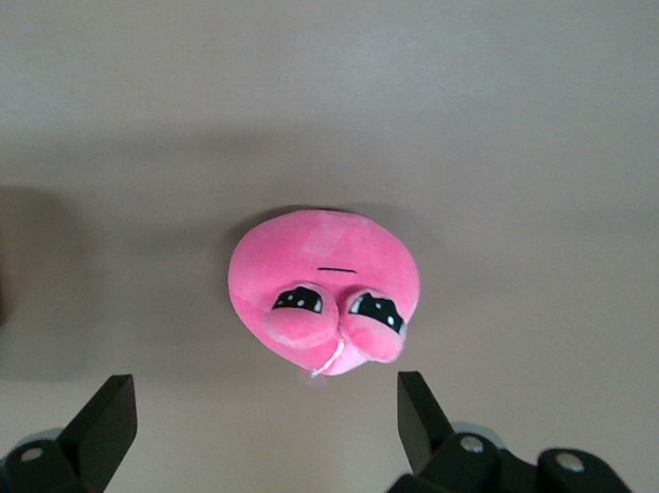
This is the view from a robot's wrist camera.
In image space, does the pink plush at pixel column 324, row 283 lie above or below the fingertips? Above.
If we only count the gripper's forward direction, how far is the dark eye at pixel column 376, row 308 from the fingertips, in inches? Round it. Roughly 8 in.
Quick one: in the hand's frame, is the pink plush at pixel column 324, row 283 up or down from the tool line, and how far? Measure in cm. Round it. Down 2 cm.
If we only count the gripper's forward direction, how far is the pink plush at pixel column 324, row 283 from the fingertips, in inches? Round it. Roughly 9 in.
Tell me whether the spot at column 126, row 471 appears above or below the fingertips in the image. Below.
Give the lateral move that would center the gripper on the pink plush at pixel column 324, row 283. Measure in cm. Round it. Right 4 cm.
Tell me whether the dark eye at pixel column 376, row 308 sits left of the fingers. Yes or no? No.
